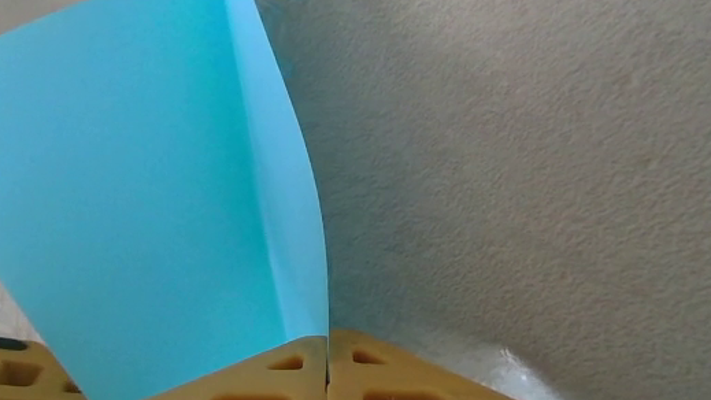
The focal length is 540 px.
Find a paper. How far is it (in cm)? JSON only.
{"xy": [113, 148], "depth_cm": 10.6}
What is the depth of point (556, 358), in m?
0.090
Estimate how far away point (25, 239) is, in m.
0.104
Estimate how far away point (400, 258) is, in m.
0.108
